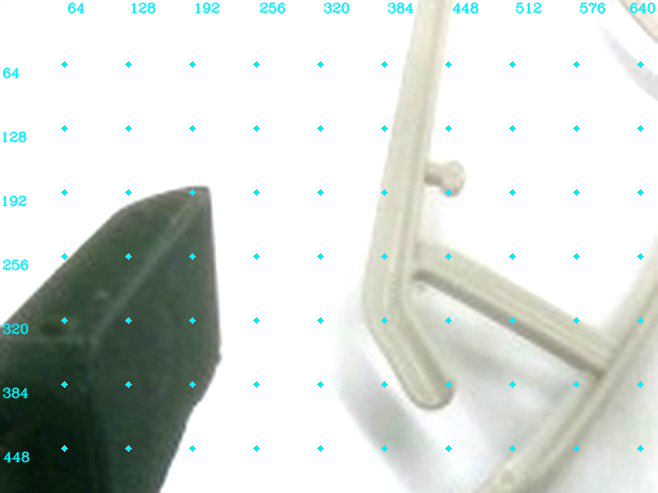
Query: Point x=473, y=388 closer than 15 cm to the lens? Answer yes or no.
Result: no
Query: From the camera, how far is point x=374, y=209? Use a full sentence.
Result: The estimated depth of point x=374, y=209 from the camera is 22.6 cm.
